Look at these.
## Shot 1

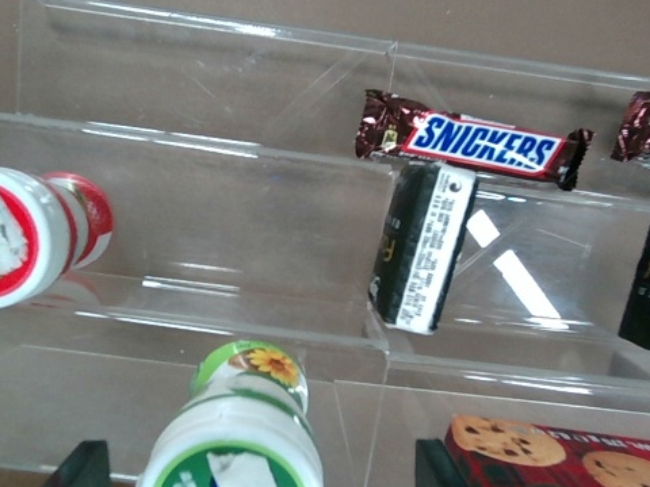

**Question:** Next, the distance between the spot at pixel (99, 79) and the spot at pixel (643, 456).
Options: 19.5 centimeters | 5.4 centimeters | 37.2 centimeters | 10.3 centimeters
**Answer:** 37.2 centimeters

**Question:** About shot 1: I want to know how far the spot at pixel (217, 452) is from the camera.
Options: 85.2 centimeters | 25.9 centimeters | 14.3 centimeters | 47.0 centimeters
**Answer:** 14.3 centimeters

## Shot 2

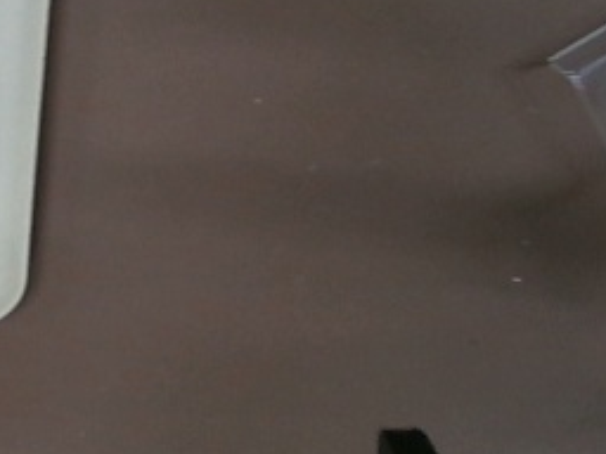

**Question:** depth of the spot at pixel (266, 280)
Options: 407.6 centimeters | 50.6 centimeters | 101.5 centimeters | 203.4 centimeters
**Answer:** 50.6 centimeters

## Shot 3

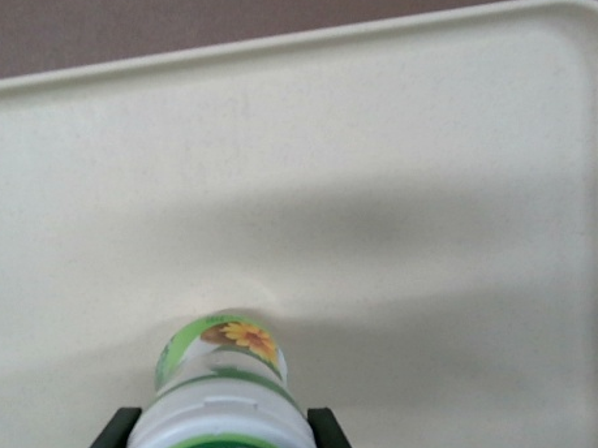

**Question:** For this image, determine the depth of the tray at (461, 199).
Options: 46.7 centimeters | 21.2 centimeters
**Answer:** 21.2 centimeters

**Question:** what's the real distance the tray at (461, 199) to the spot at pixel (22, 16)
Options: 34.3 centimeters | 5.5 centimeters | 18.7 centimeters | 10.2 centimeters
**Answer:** 18.7 centimeters

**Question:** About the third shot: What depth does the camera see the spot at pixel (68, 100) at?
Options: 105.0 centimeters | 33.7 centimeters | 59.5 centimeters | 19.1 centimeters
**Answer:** 19.1 centimeters

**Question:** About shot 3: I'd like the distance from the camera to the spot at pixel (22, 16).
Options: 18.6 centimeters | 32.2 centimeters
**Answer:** 18.6 centimeters

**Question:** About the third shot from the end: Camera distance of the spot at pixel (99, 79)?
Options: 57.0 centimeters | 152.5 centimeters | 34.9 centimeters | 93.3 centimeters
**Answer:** 34.9 centimeters

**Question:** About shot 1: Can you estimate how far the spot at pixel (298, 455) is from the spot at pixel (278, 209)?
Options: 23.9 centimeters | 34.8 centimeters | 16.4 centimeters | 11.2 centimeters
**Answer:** 23.9 centimeters

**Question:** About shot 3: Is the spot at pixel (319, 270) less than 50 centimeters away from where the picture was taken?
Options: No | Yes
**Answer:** Yes

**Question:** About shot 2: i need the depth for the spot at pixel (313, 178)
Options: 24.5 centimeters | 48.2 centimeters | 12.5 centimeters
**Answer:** 48.2 centimeters

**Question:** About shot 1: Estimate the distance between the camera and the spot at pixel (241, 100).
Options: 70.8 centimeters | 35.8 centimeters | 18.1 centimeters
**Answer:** 35.8 centimeters

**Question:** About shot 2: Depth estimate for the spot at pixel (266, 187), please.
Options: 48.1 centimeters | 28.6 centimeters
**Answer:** 48.1 centimeters

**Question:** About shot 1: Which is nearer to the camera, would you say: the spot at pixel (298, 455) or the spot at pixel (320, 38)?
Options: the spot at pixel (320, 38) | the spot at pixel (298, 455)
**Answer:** the spot at pixel (298, 455)

